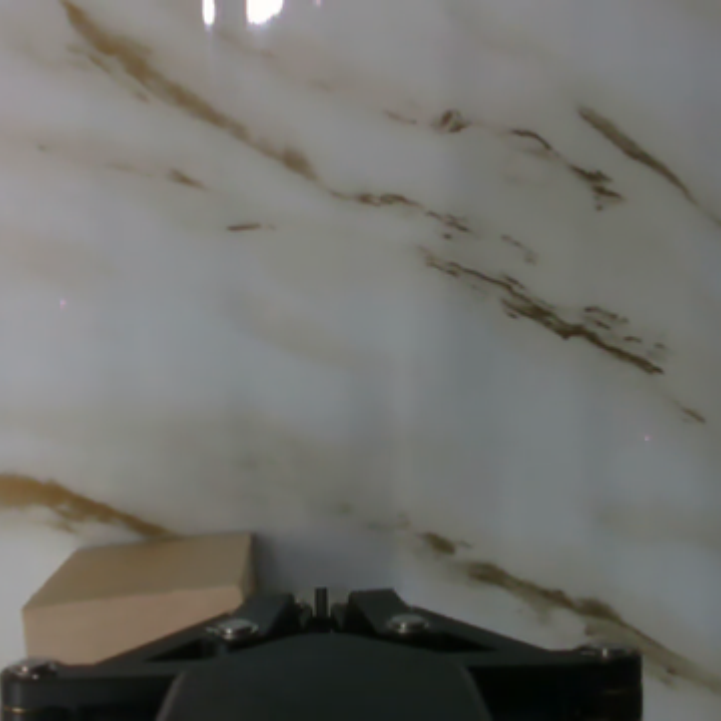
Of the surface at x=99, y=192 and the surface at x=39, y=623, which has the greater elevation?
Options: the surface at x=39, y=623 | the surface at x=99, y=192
the surface at x=39, y=623
